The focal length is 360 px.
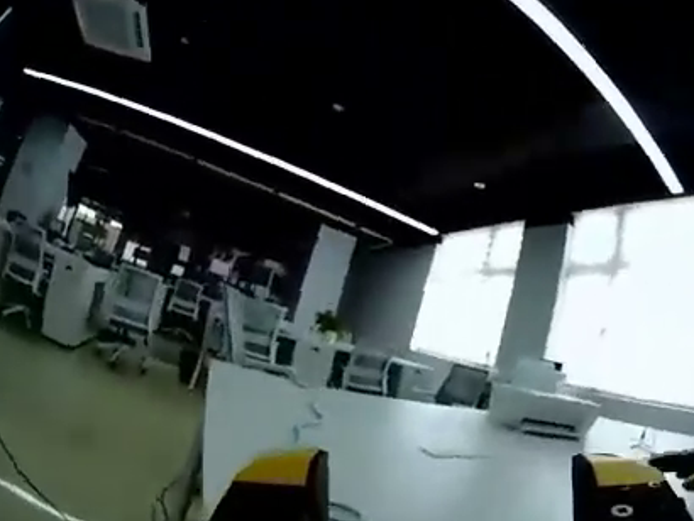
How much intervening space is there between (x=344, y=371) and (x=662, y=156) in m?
3.327

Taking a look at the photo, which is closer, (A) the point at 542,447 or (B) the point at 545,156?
(A) the point at 542,447

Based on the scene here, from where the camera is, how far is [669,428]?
5.075 ft

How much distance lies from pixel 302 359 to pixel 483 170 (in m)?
2.532

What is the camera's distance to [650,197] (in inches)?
89.88

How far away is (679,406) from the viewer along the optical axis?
155.2 cm

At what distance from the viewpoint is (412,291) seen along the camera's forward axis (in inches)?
202.41

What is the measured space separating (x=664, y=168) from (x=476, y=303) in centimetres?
269.9

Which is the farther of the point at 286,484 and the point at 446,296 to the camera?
the point at 446,296

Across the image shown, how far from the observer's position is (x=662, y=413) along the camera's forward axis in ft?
5.415

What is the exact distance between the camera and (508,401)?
116.6 centimetres

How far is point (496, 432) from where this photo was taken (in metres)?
0.999

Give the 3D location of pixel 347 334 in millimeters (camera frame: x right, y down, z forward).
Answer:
(-3, 851, 4102)

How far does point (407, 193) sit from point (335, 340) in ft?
6.331

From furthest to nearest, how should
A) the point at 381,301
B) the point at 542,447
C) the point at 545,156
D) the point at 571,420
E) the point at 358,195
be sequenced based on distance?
the point at 381,301 > the point at 358,195 > the point at 545,156 > the point at 571,420 > the point at 542,447

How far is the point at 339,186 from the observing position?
14.265ft

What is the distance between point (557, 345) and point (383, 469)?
9.750 ft

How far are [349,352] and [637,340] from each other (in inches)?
105.30

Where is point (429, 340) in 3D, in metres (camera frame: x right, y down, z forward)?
(1.074, 1.069, 4.541)

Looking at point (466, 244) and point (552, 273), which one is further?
point (466, 244)

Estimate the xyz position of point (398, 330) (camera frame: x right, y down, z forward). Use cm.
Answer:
(74.5, 102.9, 510.3)

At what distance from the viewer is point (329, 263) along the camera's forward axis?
6098mm

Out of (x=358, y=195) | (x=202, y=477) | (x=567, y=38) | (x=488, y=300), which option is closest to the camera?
(x=202, y=477)
